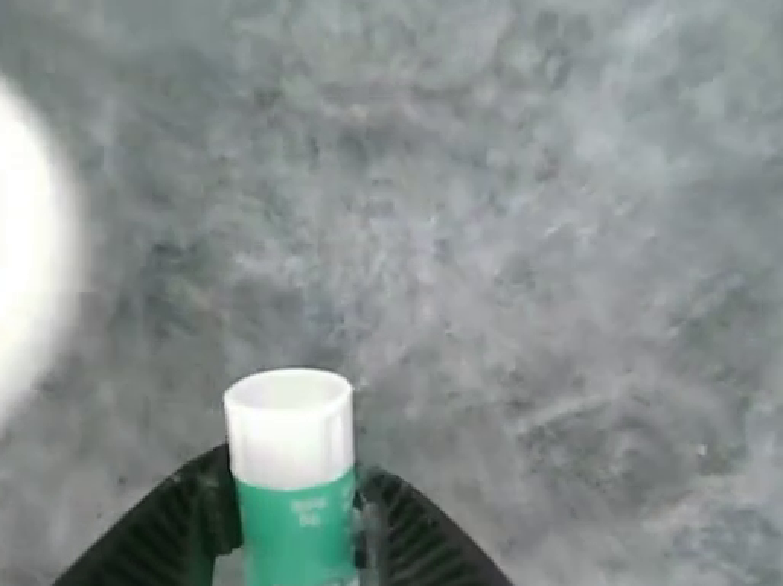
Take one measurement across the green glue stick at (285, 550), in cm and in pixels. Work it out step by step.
Physical size ≈ 2.0 cm
Edges: (244, 553), (357, 547)
Apparent size = √((357 − 244)² + (553 − 547)²) = 113 px
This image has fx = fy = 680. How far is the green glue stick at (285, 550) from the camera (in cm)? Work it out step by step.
Distance = focal length × physical size / apparent size = 680 × 2.0 / 113 = 12.0 cm
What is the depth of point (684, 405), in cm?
13.1
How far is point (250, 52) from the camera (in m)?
0.114
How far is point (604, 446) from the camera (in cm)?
13.4
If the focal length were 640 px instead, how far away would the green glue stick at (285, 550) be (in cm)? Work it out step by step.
Distance = focal length × physical size / apparent size = 640 × 2.0 / 113 = 11.3 cm
